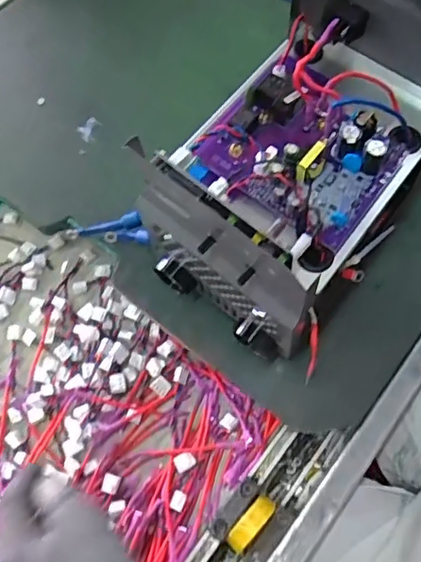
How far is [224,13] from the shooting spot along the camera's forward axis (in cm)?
64.0

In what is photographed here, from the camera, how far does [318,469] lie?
502 millimetres

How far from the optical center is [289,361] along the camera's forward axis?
1.565 feet

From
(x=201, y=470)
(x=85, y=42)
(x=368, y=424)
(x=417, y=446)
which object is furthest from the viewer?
(x=85, y=42)

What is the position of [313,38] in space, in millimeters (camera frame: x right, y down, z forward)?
(87, -203, 442)

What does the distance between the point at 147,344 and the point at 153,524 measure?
164 mm

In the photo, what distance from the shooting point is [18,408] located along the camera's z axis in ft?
1.854

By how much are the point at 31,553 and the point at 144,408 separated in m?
0.176

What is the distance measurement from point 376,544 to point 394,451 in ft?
0.324

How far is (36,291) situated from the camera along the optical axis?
61.4cm

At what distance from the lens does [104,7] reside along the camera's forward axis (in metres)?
0.660

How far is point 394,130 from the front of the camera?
399mm

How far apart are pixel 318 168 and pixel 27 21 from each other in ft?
1.527

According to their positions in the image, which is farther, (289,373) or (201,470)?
(201,470)

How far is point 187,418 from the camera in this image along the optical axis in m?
0.557

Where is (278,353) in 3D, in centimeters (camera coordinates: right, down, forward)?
(6.0, 6.0, 47.7)

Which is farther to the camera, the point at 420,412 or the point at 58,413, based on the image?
the point at 420,412

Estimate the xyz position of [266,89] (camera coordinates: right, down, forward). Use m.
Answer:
(0.041, -0.139, 0.389)

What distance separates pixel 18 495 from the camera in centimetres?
42.8

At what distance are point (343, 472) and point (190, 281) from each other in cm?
20.0

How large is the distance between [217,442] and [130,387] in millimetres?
101

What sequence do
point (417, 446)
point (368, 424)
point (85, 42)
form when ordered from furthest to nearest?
point (85, 42)
point (417, 446)
point (368, 424)
